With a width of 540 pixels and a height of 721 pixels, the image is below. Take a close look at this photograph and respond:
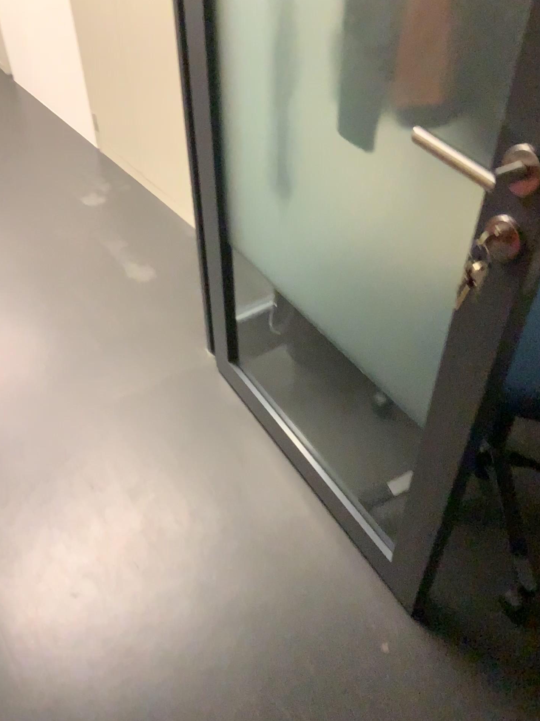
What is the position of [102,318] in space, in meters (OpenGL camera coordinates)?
(-0.59, 0.15, -2.13)

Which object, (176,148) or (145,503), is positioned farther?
(176,148)

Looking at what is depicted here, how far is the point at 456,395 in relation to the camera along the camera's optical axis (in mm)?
920

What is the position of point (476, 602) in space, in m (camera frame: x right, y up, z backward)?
(0.46, -0.54, -1.36)

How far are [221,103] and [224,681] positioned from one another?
3.95 ft

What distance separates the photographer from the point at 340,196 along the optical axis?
1026 mm

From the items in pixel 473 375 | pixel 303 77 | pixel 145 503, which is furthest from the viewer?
pixel 145 503

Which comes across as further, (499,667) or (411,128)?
(499,667)

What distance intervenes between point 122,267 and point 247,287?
526mm

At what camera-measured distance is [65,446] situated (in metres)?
1.71

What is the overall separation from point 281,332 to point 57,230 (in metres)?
1.28

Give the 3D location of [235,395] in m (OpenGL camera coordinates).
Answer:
(-0.10, -0.10, -1.82)

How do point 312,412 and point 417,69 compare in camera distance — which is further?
point 312,412

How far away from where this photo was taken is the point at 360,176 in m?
0.96

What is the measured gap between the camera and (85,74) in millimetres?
2974

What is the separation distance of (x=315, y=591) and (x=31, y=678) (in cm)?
62

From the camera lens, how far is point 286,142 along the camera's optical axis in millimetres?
1198

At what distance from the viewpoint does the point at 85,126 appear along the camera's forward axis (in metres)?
3.30

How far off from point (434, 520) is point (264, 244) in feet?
2.22

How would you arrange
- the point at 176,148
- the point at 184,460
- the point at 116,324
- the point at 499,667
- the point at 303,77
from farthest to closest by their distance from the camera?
the point at 176,148
the point at 116,324
the point at 184,460
the point at 499,667
the point at 303,77

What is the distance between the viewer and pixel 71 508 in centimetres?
156

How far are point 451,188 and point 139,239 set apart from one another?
1.92m

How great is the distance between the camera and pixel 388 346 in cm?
106
